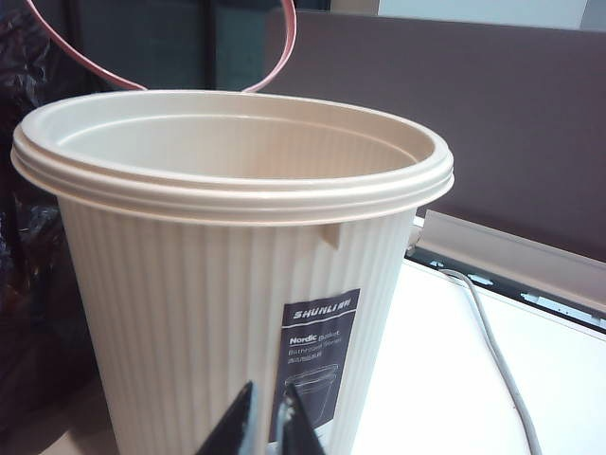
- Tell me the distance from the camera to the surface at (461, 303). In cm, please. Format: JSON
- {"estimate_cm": 57}
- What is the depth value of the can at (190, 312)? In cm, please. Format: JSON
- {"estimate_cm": 20}
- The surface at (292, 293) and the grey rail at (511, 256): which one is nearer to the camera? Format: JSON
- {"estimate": "surface at (292, 293)"}
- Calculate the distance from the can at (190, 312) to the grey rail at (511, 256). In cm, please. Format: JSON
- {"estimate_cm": 60}
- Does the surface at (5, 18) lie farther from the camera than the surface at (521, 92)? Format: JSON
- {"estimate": false}
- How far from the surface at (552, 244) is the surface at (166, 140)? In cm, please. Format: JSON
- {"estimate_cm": 61}
